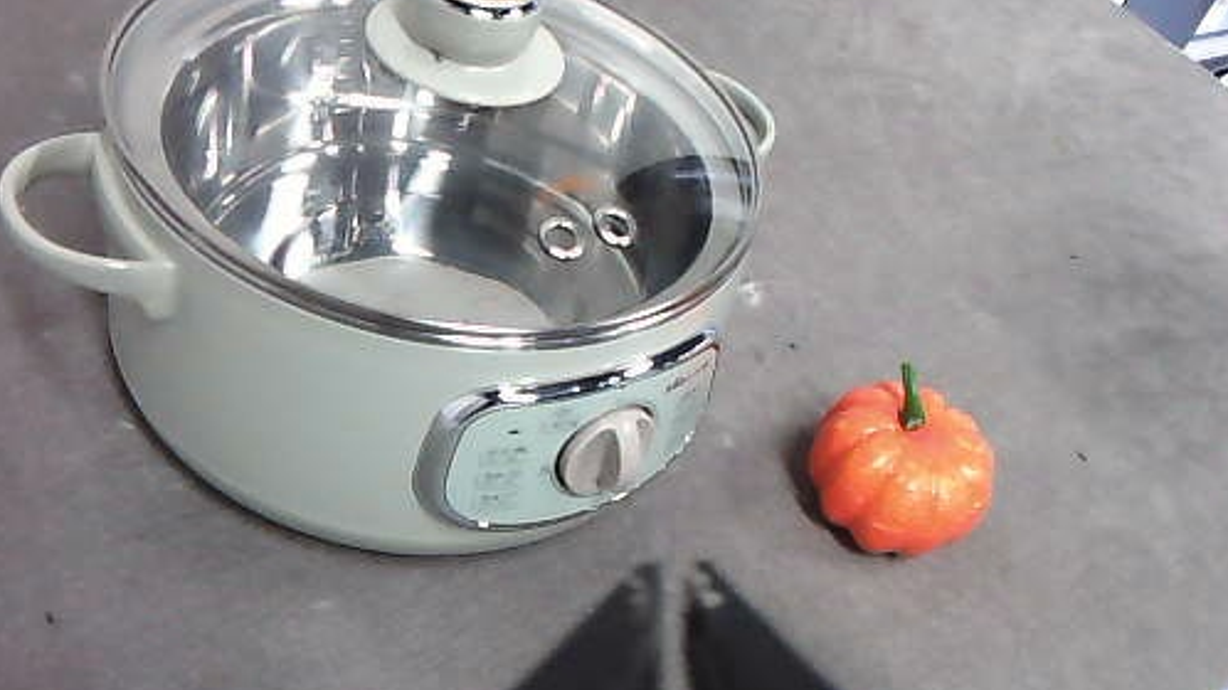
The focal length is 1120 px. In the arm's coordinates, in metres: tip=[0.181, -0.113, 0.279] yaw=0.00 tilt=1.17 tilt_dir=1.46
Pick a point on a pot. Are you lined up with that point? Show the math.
Pot: at (334, 375)
Spot straight below the gripper: below the image
Offset right in the image ≈ -0.070 m
Offset up in the image ≈ 0.177 m
Image right, in the arm's axes = (cos(yaw), sin(yaw)) = (cos(0.00), sin(0.00)) = (1.000, 0.000)
Image up, in the arm's axes = (-sin(yaw), cos(yaw)) = (0.000, 1.000)
Move = offset right × image right + offset up × image up = -0.070 × (1.000, 0.000) + 0.177 × (0.000, 1.000) = (-0.070, 0.177) m
Target = tip + move = (0.181, -0.113) + (-0.070, 0.177) = (0.111, 0.064) m
Distance to move = √((-0.070)² + 0.177²) = 0.190 m
Lined up (within 0.02 m)? 0.190 ≥ 0.02, so no
